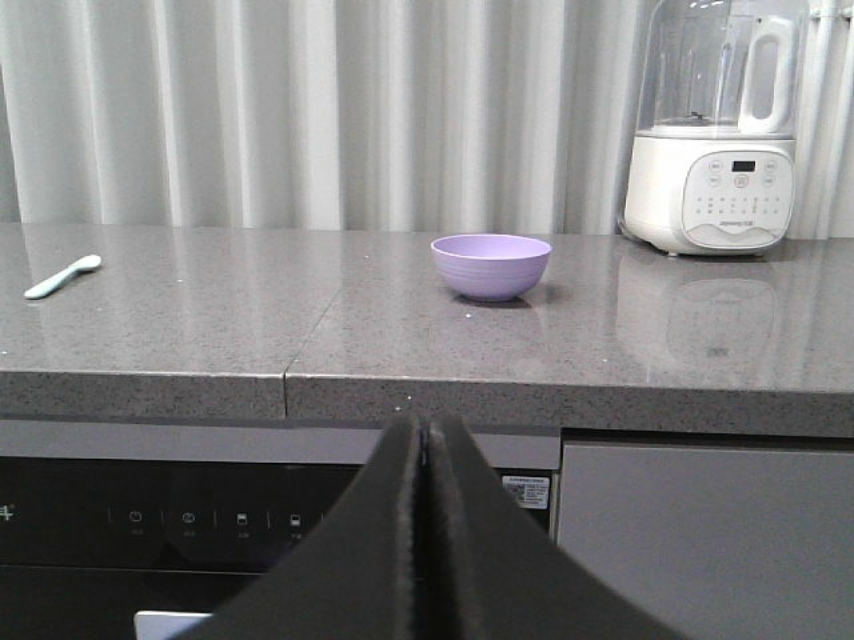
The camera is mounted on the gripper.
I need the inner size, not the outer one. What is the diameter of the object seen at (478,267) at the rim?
128 mm
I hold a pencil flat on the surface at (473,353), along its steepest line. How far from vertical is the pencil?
90 deg
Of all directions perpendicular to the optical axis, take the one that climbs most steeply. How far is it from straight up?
19 deg
